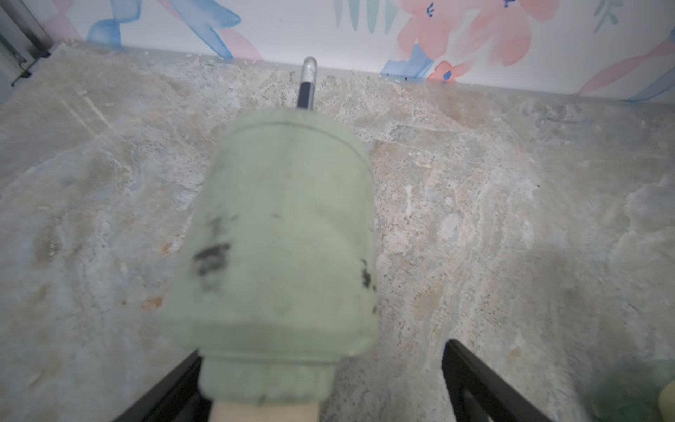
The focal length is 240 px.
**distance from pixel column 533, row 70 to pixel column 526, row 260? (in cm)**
Straight-line distance, pixel column 533, row 70 to pixel column 526, row 260: 22.4 cm.

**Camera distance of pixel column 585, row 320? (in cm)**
Judging by eye, pixel column 585, row 320 is 14.0 cm from the camera.

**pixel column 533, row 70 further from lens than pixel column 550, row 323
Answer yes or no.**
Yes

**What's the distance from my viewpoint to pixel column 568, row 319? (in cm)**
The distance from the camera to pixel column 568, row 319 comes out to 13.9 cm.

